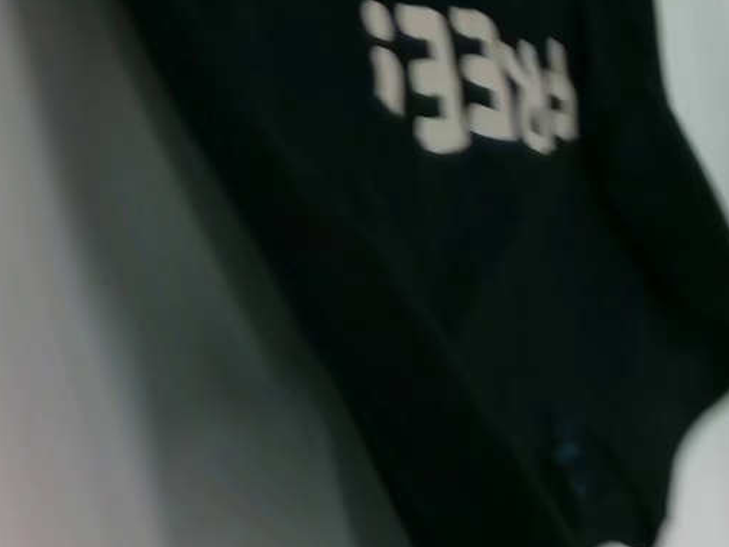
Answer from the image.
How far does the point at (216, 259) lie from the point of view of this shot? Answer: Roughly 0.223 meters from the viewpoint.
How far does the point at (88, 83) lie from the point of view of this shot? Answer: Roughly 0.198 meters from the viewpoint.
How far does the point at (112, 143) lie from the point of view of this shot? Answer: Roughly 0.201 meters from the viewpoint.
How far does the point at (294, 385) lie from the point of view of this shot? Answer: Roughly 0.240 meters from the viewpoint.
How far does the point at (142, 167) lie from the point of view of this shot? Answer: Roughly 0.207 meters from the viewpoint.
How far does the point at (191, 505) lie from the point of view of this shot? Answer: Roughly 0.206 meters from the viewpoint.
